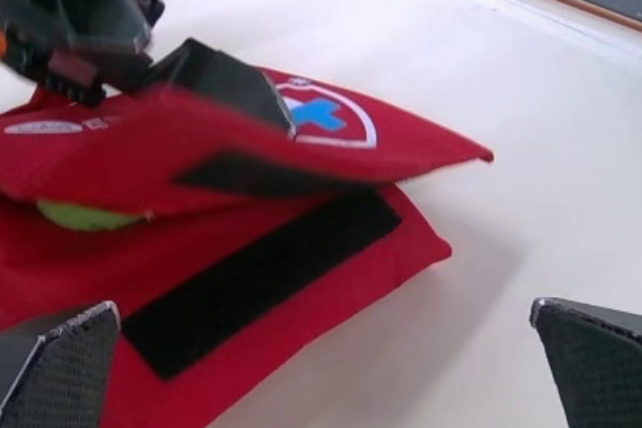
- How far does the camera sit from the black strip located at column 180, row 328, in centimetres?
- 19.8 cm
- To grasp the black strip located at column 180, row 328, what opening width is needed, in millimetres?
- 24 mm
